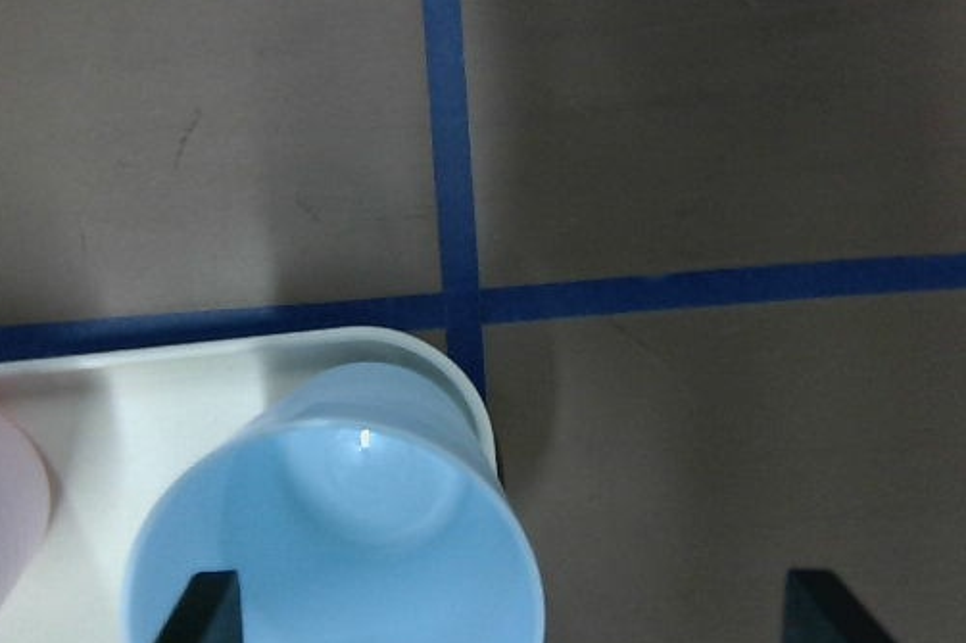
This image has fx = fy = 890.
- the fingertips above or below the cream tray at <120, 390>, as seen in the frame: Below.
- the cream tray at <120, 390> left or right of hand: Left.
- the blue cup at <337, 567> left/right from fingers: Left: 4 centimetres.
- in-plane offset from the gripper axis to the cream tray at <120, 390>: Left: 9 centimetres; up: 2 centimetres.
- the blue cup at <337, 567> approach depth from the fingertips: 4 centimetres.
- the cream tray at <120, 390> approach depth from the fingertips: 6 centimetres.
